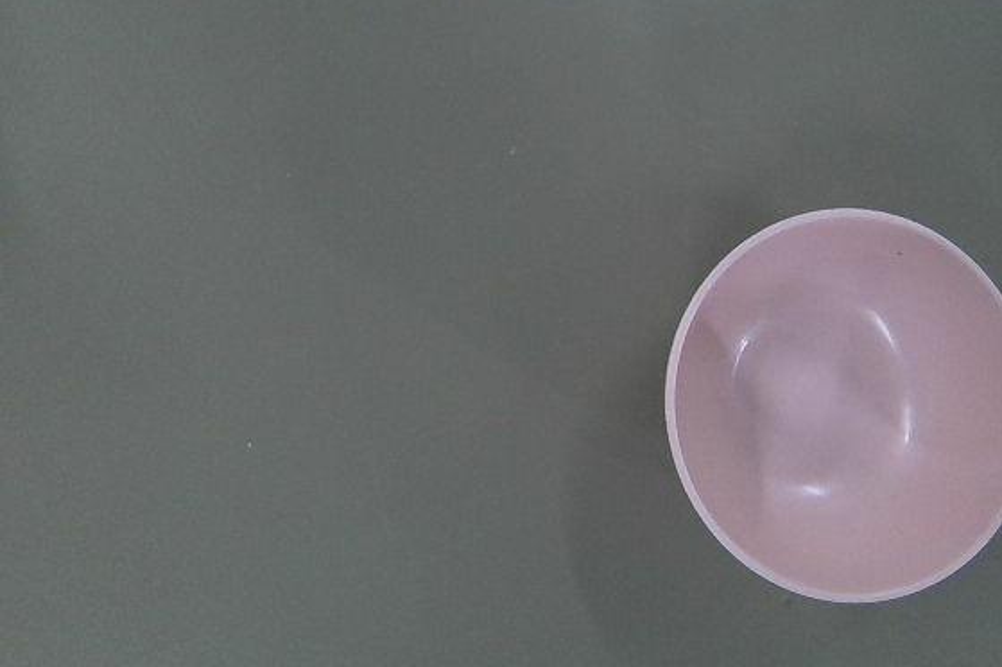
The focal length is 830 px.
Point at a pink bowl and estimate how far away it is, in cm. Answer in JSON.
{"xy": [850, 388], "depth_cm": 33.8}
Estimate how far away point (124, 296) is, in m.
0.314
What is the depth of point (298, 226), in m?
0.324
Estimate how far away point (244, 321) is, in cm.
31.9
